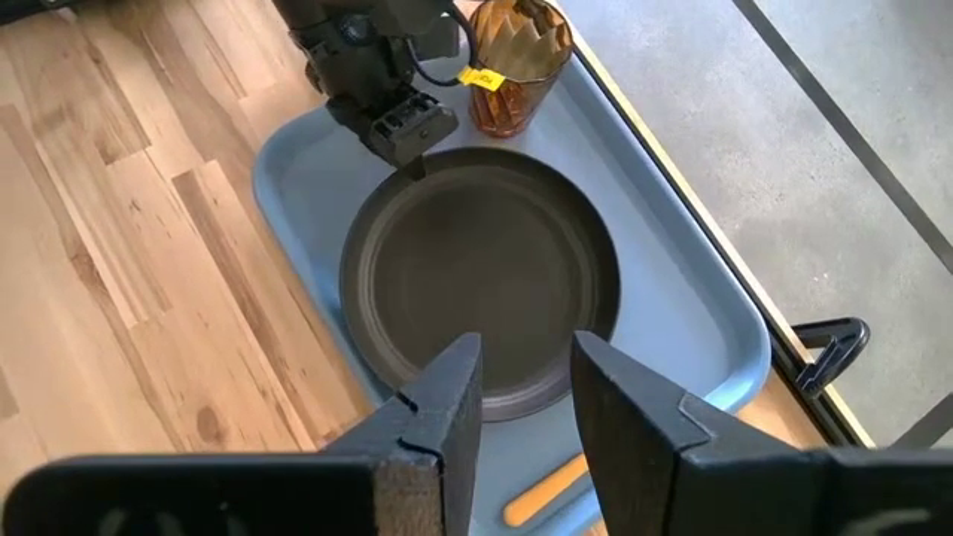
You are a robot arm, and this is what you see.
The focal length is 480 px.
[request] Which direction and how far sideways to align the fingertips with the tray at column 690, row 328?
[reply] right by 19.1 centimeters
[request] Current distance from fingertips to the slim pale orange handle?
[reply] 35.8 centimeters
[request] Estimate how far from the lens the tray is.
[reply] 47.8 centimeters
